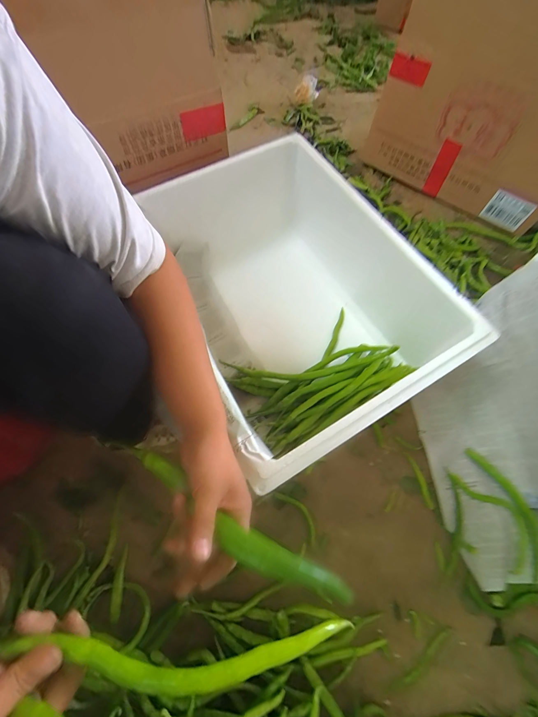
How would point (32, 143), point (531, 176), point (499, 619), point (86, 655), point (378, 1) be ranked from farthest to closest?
point (378, 1)
point (531, 176)
point (499, 619)
point (86, 655)
point (32, 143)

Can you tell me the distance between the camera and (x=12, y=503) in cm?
56.2

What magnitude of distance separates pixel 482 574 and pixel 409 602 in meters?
0.138

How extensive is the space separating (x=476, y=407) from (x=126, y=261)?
0.699 m

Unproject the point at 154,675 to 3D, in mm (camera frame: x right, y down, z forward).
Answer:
(-85, 234, 222)

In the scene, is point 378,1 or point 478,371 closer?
point 478,371

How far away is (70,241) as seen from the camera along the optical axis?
0.257m

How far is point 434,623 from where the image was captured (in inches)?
20.04

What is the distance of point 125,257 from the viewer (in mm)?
299

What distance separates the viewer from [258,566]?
266mm

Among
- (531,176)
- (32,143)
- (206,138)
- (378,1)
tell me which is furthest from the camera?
(378,1)

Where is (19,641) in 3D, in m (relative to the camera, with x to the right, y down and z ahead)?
(-0.191, 0.216, 0.230)

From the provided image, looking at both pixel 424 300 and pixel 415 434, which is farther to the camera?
pixel 415 434

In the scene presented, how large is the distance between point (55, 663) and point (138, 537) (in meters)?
0.360

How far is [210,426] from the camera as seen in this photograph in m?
0.325

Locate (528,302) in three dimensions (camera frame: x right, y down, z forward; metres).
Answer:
(0.471, -0.101, 0.546)

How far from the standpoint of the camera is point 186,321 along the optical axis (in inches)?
13.91

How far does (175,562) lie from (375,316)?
2.085ft

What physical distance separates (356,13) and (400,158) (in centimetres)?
144.8

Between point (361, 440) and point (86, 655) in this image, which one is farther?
point (361, 440)

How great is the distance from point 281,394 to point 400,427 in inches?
10.54

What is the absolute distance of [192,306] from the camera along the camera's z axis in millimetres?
365

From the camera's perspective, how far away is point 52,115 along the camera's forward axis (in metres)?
0.211
